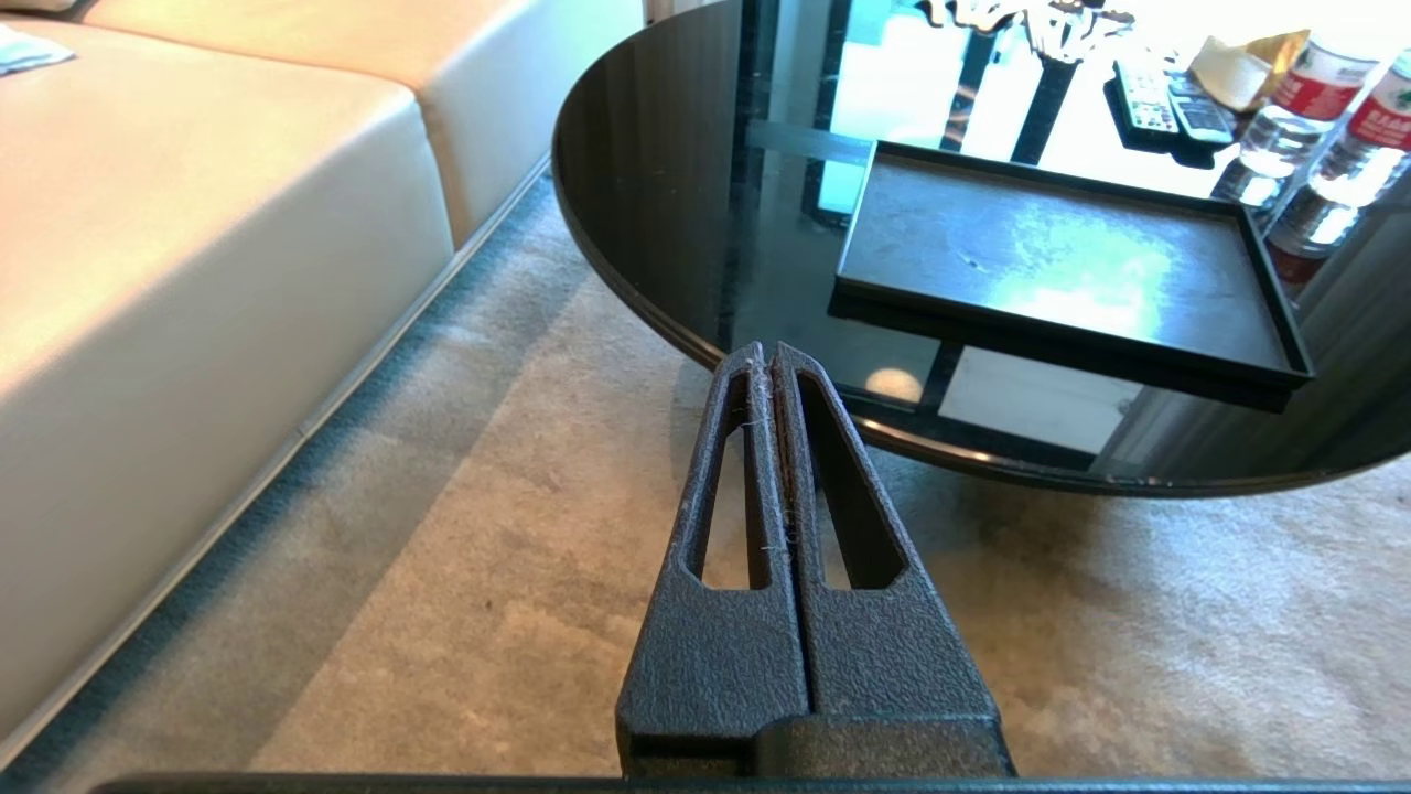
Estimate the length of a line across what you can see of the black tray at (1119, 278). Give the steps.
Actual size ≈ 35.4 cm
Endpoints: (852, 220), (1291, 316)
Size in pixels = √((1291 - 852)² + (316 - 220)²) = 449 px
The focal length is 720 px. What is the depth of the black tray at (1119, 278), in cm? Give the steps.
Distance = focal length · actual size / size in pixels = 720 · 35.4 / 449 = 56.8 cm
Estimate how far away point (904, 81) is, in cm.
86.9
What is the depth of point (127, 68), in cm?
88.5
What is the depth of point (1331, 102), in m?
0.692
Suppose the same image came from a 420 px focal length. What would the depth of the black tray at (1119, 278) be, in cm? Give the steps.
Distance = focal length · actual size / size in pixels = 420 · 35.4 / 449 = 33.1 cm
